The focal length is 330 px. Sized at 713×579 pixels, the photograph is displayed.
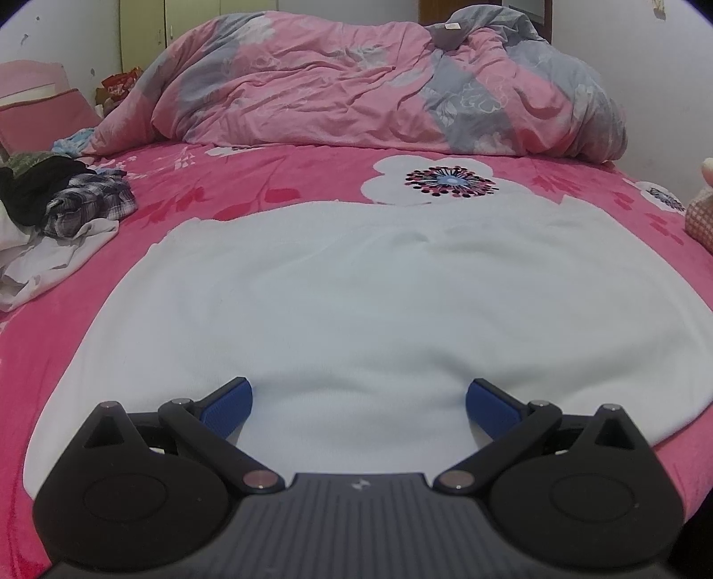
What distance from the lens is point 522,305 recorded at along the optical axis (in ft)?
0.643

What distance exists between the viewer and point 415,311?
0.193m

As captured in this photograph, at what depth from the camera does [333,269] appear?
0.228 m

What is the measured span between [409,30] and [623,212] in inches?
28.36

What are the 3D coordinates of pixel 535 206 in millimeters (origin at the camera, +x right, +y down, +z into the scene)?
(192, -108, 313)

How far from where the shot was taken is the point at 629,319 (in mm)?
187

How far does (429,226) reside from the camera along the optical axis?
276mm

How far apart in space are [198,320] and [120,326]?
56 mm

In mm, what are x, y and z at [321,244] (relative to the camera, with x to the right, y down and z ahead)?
(-28, -47, 253)

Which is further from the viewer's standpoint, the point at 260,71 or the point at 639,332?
the point at 260,71

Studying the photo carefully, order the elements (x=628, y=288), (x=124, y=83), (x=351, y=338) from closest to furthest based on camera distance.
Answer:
(x=351, y=338), (x=628, y=288), (x=124, y=83)

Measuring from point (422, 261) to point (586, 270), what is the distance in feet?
0.474

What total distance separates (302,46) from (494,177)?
602mm

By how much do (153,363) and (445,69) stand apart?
765mm

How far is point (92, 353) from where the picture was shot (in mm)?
150

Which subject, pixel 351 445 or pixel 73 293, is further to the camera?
pixel 73 293

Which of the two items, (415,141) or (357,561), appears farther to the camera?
(415,141)

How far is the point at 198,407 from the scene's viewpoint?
0.098 m

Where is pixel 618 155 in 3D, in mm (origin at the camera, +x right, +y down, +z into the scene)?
(649, -375, 575)

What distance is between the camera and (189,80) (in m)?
0.630

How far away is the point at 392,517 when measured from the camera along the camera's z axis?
50 millimetres

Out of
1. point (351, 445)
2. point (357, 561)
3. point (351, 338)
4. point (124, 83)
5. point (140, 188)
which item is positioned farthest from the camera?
point (124, 83)

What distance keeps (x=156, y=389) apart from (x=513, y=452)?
152 mm
